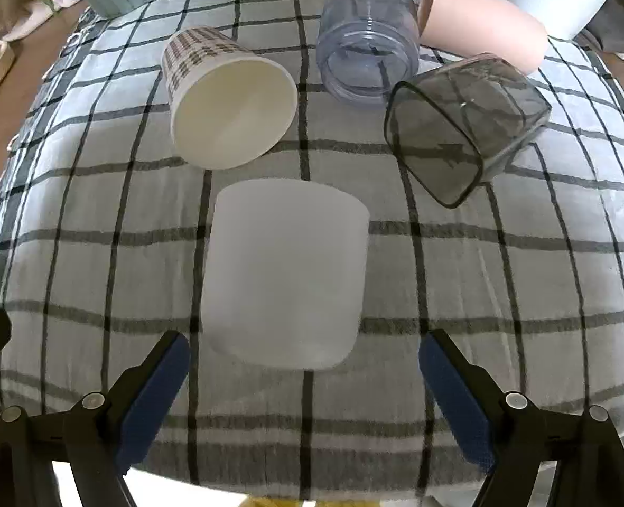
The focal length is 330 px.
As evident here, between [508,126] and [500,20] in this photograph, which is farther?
[500,20]

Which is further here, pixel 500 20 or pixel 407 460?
pixel 500 20

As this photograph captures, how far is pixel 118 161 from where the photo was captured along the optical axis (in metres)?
0.20

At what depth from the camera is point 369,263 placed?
169 millimetres

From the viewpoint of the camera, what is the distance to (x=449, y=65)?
0.15 meters

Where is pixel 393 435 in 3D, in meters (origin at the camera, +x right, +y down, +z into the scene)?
(0.041, 0.091, 0.140)

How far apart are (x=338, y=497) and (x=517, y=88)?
243 mm

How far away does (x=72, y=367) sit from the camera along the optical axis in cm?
15.4

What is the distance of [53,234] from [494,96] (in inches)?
11.73

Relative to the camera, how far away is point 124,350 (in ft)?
0.52

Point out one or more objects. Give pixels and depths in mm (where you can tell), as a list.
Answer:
- pink cup (479, 22): 175 mm
- houndstooth paper cup (228, 99): 147 mm
- plain white cup (282, 274): 107 mm
- smoky square glass (463, 125)
- clear bluish jar (368, 36)
- checked cloth (537, 284): 161 mm

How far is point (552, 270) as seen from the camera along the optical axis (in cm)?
16.3

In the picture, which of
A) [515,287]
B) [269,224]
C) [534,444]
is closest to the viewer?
[534,444]

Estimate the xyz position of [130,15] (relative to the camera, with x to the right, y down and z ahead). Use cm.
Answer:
(-21.8, -28.8, 26.9)

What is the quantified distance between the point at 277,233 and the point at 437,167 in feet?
0.34

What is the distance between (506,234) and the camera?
6.75 inches

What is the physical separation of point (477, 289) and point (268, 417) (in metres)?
0.13

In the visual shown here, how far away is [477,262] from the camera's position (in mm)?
167
